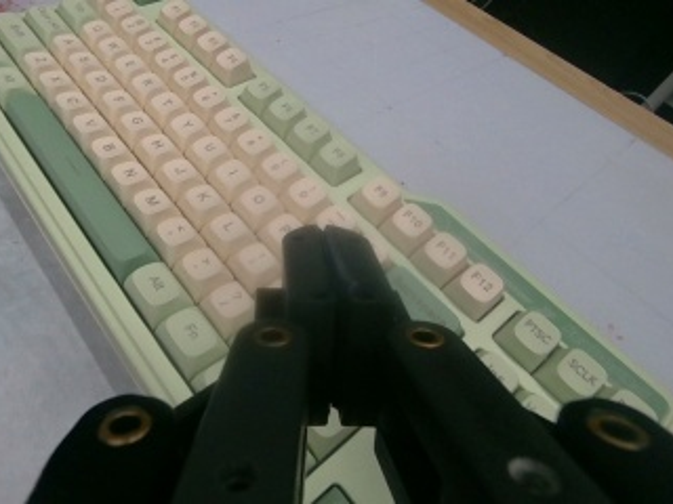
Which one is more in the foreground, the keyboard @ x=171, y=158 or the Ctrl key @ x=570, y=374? Ctrl key
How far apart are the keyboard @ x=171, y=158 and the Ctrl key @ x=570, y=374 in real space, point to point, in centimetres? 18.2
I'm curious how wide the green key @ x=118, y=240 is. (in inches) 0.6
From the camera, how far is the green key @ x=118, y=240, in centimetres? 17.7
